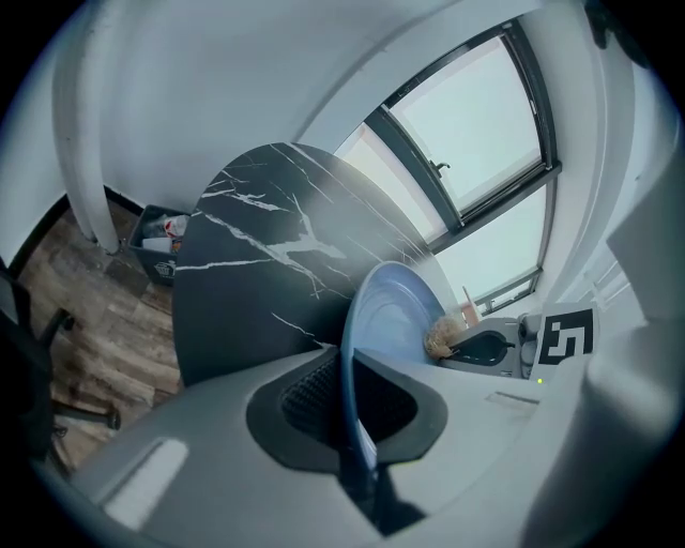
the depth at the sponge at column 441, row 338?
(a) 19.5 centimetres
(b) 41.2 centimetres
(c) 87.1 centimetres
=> a
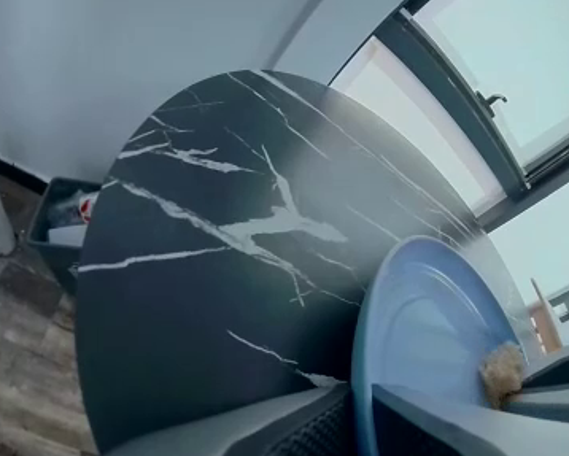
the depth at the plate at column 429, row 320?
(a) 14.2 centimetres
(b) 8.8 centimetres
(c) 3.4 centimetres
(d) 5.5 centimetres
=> a
